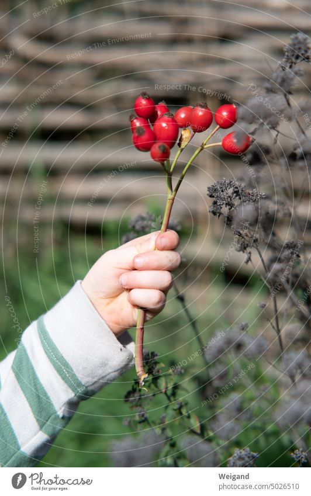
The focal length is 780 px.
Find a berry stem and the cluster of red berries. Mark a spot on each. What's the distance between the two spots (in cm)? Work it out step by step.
Berry stem: pixel (163, 229), depth ~ 52.7 cm
Cluster of red berries: pixel (176, 121), depth ~ 50.4 cm
Offset across the image ~ 6.9 cm
Depth offset = 52.7 - 50.4 = 2.3 cm
Total distance = sqrt(offset across the image**2 + depth offset**2) = sqrt(6.9**2 + 2.3**2) = 7.3 cm
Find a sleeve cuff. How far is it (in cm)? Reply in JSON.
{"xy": [87, 340], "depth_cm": 61.9}
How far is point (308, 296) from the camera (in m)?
0.575
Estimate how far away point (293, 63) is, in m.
0.529
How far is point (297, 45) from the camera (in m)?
0.529
